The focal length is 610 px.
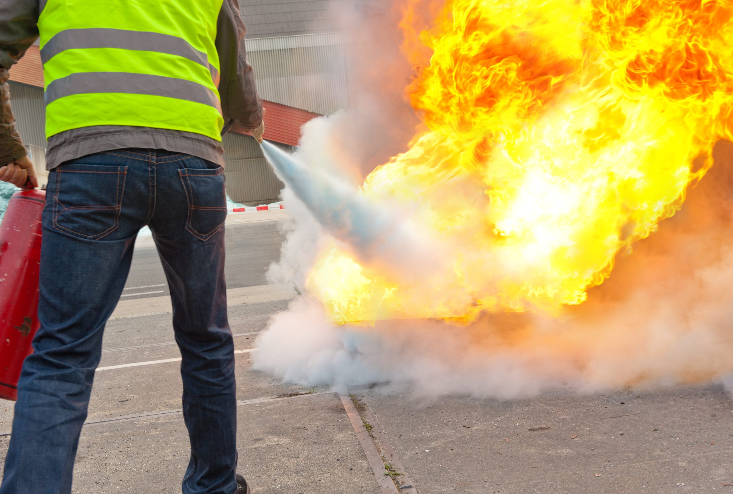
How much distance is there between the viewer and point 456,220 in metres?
3.86

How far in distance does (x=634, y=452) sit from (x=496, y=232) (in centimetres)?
157

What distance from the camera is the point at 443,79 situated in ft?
13.4

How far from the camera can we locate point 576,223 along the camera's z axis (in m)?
3.54

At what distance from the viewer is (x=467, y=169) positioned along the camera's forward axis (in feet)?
13.1

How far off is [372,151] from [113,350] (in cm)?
249

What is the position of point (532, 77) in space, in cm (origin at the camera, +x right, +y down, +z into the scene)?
(104, -106, 383)

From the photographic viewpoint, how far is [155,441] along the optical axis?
286 cm

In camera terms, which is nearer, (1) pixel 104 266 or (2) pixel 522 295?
(1) pixel 104 266

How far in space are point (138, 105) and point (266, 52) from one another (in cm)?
1793

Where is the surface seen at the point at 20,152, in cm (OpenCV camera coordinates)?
(-116, -32, 206)

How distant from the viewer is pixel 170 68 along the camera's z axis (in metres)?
1.75

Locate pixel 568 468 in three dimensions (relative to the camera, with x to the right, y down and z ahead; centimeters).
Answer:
(78, 86, 238)

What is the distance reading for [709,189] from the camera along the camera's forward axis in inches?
170

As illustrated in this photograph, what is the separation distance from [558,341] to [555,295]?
295 mm

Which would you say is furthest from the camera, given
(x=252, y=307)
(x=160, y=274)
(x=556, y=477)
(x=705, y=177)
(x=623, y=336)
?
(x=160, y=274)

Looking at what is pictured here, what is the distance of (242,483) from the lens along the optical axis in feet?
7.22

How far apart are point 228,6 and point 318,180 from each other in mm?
1688

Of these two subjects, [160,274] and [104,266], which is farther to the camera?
[160,274]

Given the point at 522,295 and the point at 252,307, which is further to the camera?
the point at 252,307

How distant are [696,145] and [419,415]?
7.77 feet

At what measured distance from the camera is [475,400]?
122 inches

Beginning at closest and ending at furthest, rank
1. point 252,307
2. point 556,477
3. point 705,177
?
point 556,477 → point 705,177 → point 252,307
